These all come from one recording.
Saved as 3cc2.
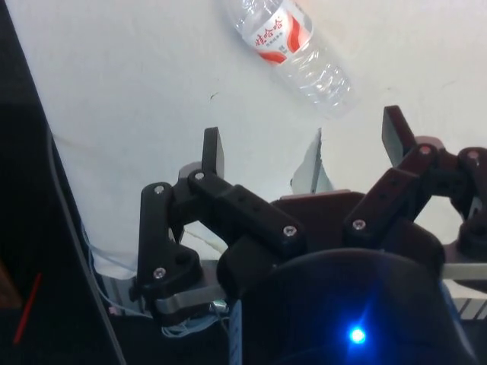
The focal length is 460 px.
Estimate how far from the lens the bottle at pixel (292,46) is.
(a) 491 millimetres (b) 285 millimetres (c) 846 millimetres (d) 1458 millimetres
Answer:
(a)
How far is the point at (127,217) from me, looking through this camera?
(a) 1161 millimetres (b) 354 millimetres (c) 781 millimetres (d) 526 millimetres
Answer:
(c)
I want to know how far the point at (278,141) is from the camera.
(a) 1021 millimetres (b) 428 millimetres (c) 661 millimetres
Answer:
(c)
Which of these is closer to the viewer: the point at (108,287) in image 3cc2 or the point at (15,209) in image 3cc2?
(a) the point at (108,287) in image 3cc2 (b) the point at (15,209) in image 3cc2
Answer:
(a)
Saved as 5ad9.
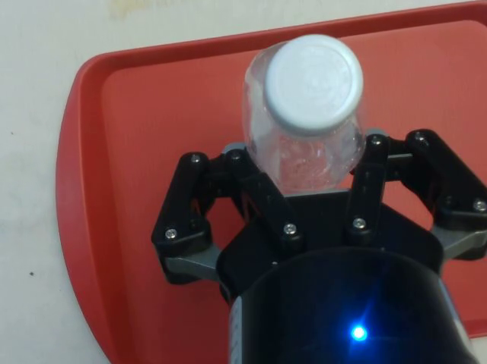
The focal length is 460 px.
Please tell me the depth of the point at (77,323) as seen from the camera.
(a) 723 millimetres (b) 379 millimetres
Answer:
(b)
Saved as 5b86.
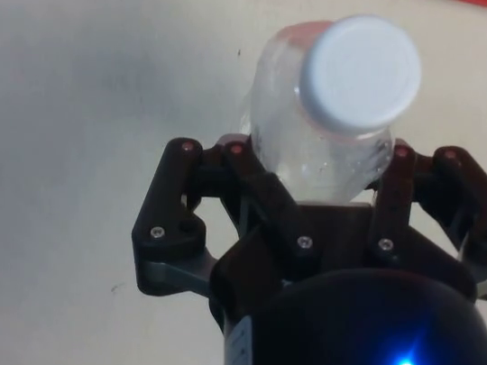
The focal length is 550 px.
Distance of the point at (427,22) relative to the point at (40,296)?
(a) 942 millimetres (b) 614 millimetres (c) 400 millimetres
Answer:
(c)
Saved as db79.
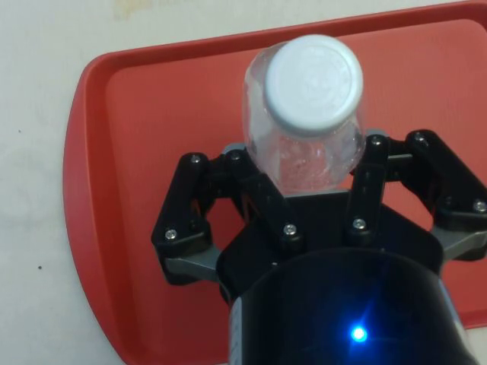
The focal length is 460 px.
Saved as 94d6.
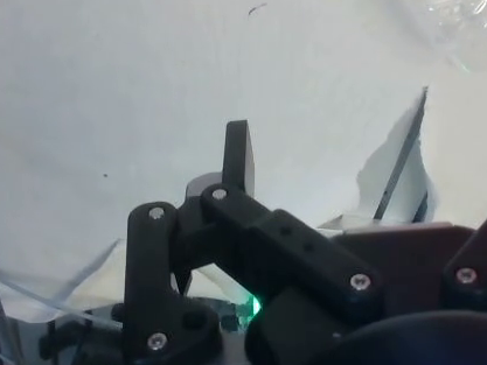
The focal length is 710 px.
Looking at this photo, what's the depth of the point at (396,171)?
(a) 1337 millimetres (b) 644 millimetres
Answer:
(b)
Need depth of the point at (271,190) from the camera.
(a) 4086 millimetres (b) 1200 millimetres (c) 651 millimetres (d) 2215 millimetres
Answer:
(c)
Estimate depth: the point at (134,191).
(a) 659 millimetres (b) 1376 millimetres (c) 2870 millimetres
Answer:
(a)
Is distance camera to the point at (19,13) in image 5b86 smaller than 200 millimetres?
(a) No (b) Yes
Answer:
(a)
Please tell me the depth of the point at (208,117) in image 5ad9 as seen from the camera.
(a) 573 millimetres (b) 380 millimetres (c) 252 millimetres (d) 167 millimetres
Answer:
(b)
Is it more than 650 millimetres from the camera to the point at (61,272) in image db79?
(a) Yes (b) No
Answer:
(b)
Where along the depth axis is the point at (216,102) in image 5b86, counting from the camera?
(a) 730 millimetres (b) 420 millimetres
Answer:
(b)
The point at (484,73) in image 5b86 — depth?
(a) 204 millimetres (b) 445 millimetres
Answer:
(b)
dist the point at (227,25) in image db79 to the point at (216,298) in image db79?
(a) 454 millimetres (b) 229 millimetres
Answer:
(b)
